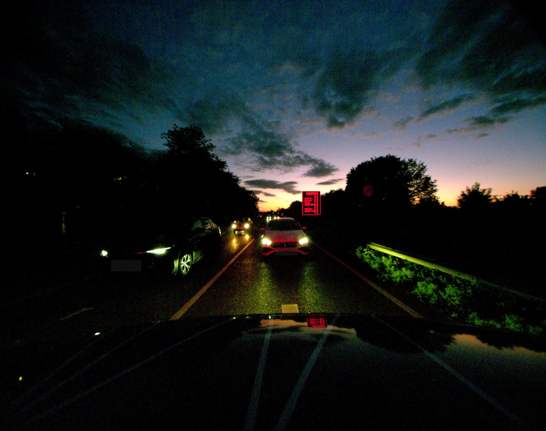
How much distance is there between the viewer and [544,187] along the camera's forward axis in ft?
182

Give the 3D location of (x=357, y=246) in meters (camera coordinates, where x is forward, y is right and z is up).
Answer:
(6.96, 3.04, -1.05)

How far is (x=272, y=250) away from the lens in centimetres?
668

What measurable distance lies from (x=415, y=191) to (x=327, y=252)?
85.1 ft

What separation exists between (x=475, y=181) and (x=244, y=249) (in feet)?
126

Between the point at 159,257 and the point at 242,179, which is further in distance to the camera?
the point at 242,179

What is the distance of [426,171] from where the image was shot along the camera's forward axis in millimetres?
29192

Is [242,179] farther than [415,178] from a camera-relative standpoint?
Yes

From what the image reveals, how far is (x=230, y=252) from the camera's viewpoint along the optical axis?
910 cm

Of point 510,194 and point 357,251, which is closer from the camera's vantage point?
point 357,251

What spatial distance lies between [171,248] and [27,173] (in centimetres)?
2859

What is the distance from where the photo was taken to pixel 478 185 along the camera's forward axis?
2792cm

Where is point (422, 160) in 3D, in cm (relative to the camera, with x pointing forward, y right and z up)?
(2872, 2220, 854)

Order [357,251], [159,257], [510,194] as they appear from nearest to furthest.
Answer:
[159,257]
[357,251]
[510,194]

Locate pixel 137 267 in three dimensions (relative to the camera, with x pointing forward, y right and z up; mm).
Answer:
(4168, -2963, -1075)

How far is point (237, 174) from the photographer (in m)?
61.9

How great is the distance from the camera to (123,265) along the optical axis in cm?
406

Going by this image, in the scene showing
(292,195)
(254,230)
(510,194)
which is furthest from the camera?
(510,194)

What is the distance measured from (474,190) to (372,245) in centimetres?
3542

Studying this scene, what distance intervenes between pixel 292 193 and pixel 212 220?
18600 mm

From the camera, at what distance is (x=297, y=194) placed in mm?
26391

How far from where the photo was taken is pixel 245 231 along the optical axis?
68.8ft

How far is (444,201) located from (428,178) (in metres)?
47.4
